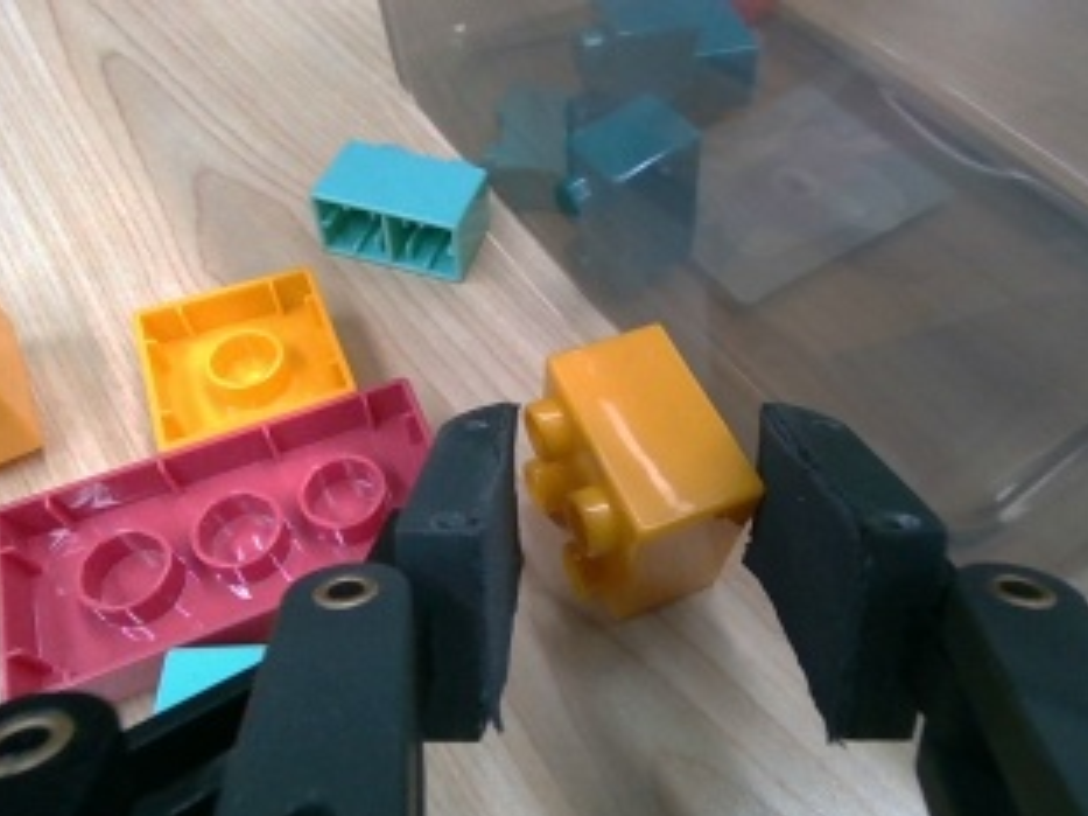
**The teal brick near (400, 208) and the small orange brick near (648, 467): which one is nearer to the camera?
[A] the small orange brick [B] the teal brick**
A

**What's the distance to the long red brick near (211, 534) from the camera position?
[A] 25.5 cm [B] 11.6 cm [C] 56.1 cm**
B

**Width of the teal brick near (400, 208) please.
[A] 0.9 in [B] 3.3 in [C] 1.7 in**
A

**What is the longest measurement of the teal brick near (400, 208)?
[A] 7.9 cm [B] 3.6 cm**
B

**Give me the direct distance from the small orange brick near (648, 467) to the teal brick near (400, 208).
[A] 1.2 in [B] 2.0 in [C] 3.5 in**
C

